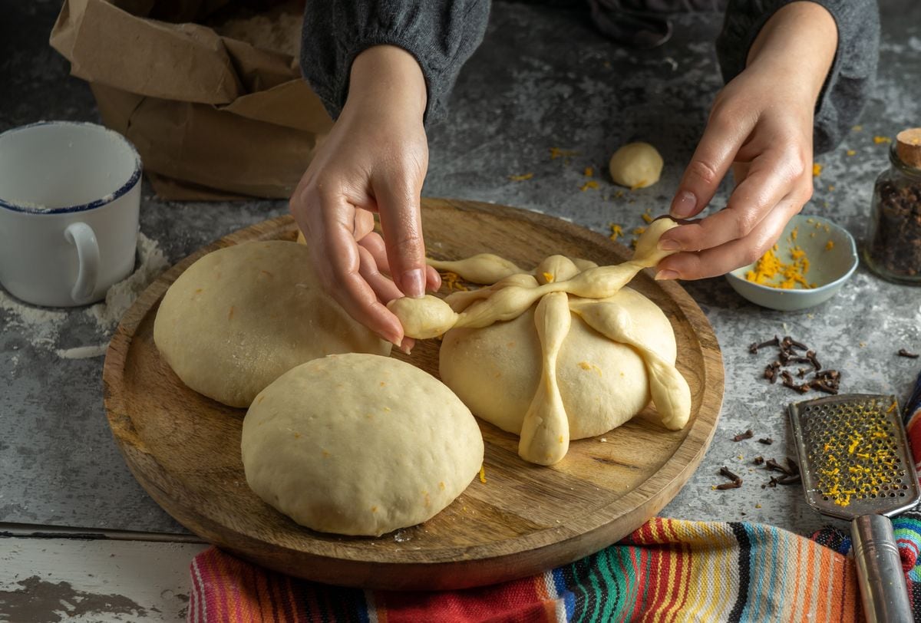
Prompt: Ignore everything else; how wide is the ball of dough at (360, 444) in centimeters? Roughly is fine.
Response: 13 centimeters

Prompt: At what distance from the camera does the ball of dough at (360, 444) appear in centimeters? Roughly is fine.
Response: 79 centimeters

